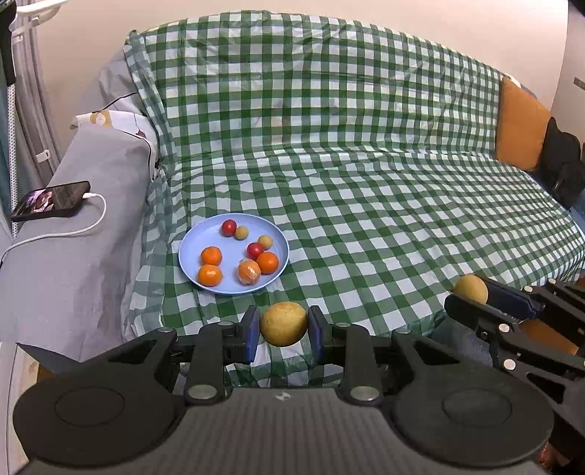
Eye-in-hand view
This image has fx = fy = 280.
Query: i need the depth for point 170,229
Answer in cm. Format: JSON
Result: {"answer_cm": 49.4}
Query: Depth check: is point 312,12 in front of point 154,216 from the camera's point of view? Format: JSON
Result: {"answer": false}
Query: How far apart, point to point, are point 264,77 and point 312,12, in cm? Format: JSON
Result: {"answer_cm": 31.5}
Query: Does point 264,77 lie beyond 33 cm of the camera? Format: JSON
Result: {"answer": true}
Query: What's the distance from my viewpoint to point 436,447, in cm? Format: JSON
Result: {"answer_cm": 3.7}
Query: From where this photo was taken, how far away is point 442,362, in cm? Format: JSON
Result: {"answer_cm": 7.3}
